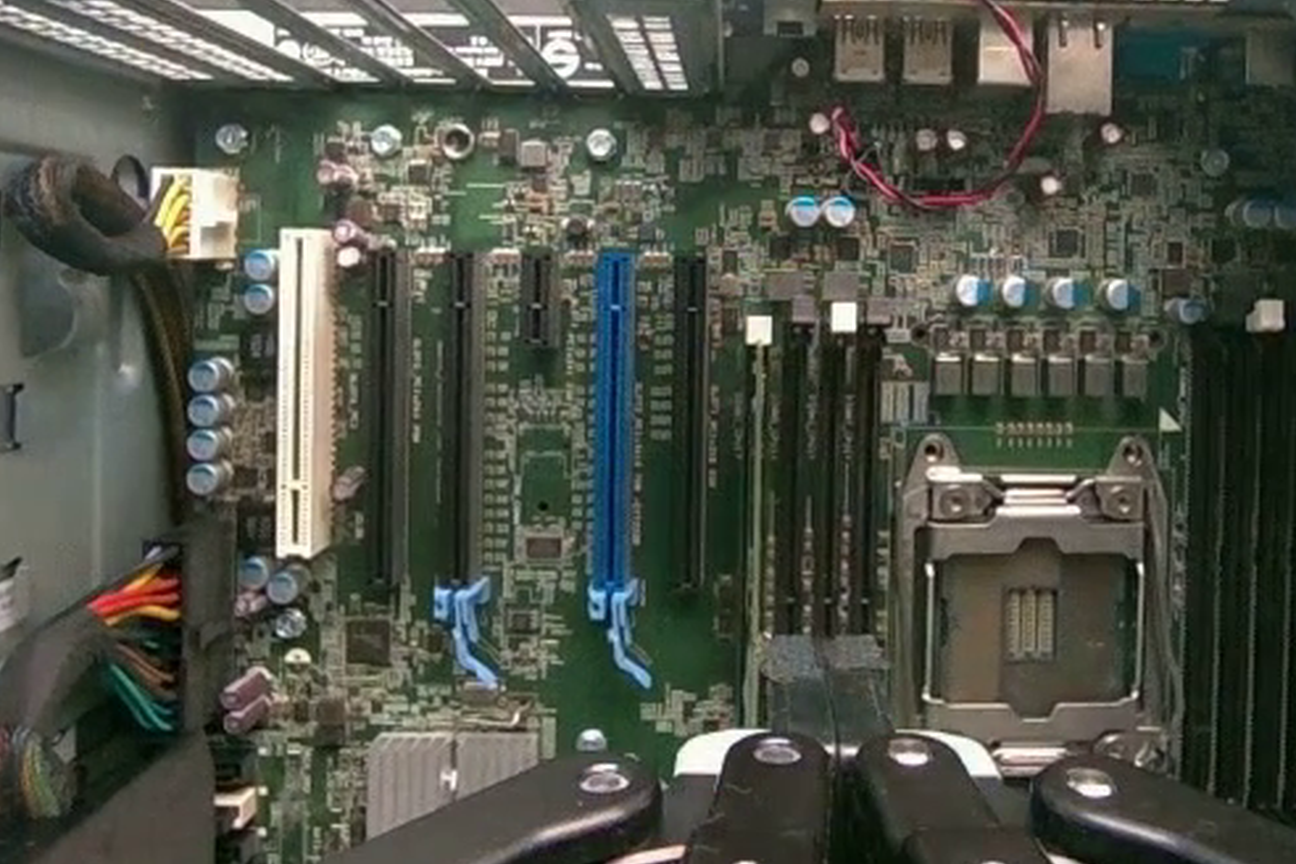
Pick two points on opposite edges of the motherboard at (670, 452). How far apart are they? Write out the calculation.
True size ≈ 27.9 cm
Opposite edges: (193, 487), (1197, 415)
Size in the image = √((1197 - 193)² + (487 - 415)²) = 1007 px
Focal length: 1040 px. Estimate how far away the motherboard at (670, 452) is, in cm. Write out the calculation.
Depth = focal length · true size / size in the image = 1040 · 27.9 / 1007 = 28.8 cm
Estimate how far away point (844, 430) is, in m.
0.290
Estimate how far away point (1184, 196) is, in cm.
29.5
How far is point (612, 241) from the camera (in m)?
0.290
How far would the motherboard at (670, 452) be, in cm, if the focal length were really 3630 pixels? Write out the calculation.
Depth = focal length · true size / size in the image = 3630 · 27.9 / 1007 = 100.6 cm
